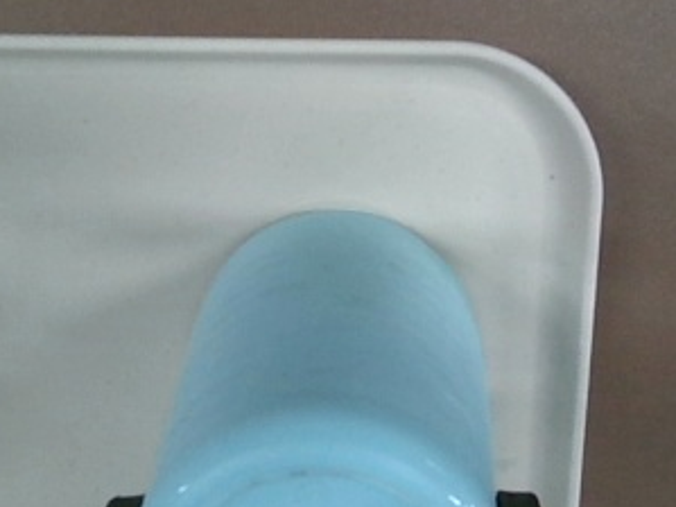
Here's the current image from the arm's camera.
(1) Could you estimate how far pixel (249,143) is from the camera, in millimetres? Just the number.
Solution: 197
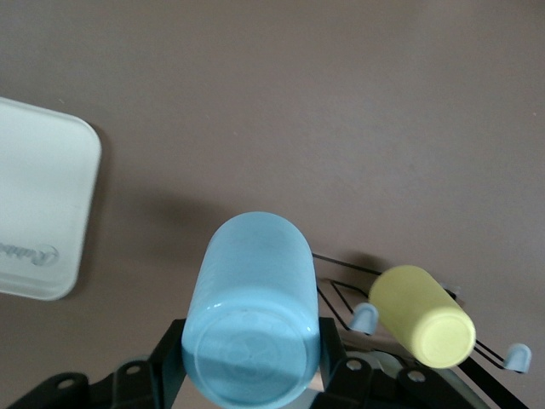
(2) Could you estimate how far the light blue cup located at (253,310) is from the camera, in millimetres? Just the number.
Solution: 128
